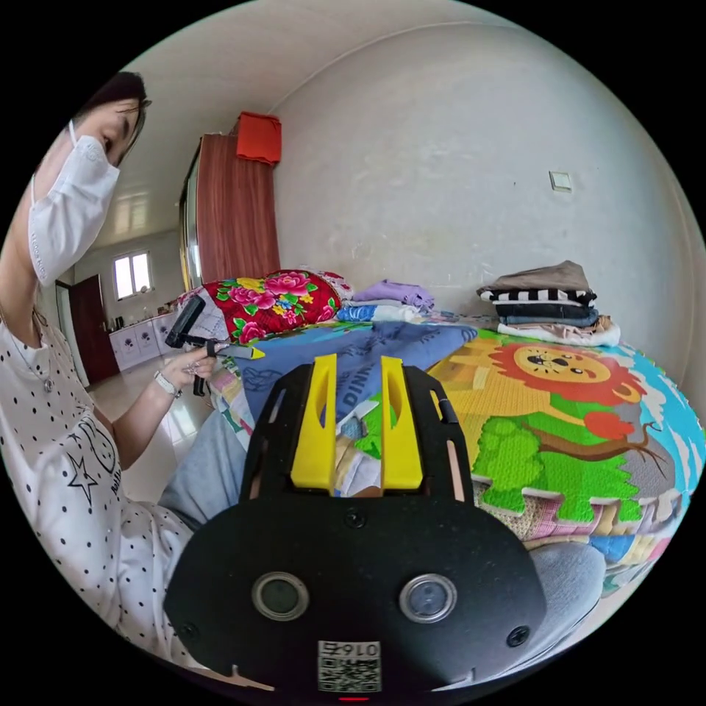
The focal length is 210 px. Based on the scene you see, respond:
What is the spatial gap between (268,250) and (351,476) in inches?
73.93

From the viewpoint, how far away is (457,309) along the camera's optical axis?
3.394ft

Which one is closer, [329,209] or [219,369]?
[219,369]

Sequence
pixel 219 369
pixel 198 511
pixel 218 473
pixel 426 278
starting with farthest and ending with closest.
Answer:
pixel 426 278
pixel 219 369
pixel 218 473
pixel 198 511

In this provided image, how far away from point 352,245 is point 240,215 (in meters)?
0.999

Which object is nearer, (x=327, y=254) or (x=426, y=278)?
(x=426, y=278)

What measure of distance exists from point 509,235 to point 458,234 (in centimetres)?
26.4

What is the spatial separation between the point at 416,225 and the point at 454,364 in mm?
943

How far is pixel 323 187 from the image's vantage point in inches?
47.37

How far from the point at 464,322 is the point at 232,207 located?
1846 mm

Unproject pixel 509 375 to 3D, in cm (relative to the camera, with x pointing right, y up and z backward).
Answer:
(30.4, -3.3, -34.2)

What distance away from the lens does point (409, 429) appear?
0.075m

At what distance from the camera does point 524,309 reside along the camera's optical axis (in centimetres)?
54.8

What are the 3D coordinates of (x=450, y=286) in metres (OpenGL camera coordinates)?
(0.515, 0.390, -1.014)

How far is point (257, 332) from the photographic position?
2.721 ft

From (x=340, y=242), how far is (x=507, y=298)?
44.97 inches

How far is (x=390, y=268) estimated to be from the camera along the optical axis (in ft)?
3.880

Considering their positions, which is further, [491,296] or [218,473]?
[491,296]

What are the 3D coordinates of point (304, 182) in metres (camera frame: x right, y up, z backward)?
(-0.404, 1.400, -1.273)

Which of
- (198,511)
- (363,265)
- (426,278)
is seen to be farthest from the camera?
(363,265)

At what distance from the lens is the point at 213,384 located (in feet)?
1.826

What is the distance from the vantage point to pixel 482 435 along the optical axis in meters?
0.219

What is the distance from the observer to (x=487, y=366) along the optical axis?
15.53 inches
